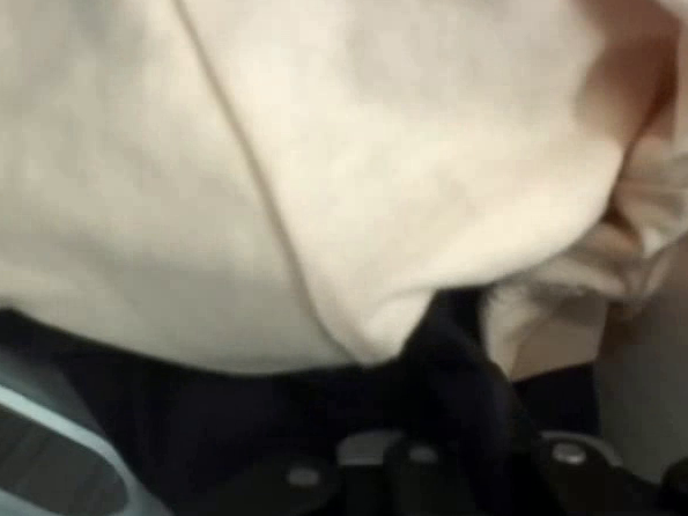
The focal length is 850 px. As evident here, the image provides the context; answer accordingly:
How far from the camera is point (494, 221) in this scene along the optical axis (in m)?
0.13

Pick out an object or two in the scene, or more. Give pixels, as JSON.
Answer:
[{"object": "black cloth", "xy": [231, 426]}]

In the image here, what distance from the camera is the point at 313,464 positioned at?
0.397 ft

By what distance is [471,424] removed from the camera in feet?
0.43

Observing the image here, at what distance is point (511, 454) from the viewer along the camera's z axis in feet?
0.44

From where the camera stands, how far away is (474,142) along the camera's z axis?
0.12 m

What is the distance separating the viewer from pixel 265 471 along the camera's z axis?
0.12 meters
